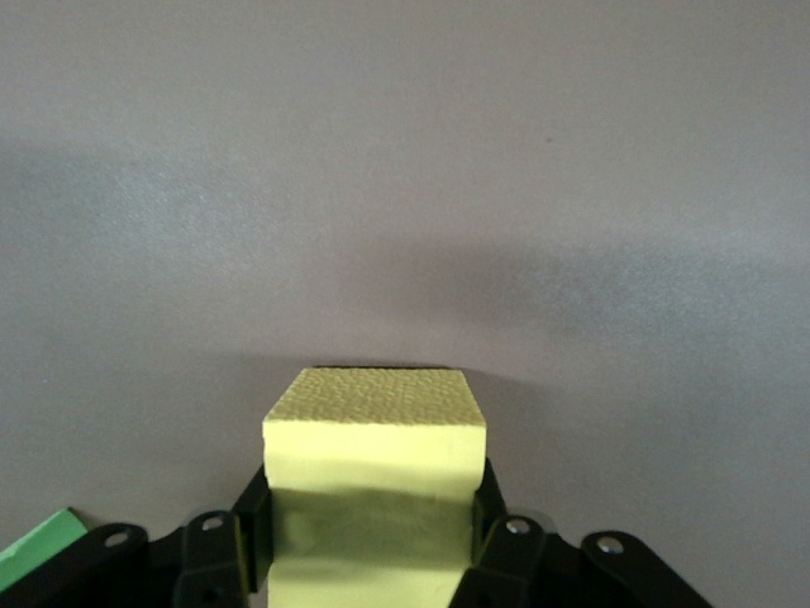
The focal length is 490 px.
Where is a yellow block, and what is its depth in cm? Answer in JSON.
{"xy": [375, 452], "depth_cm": 13.0}
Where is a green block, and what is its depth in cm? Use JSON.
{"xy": [63, 528], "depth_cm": 19.0}
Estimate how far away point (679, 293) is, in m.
0.190
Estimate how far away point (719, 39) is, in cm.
17.8
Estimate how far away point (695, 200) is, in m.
0.185
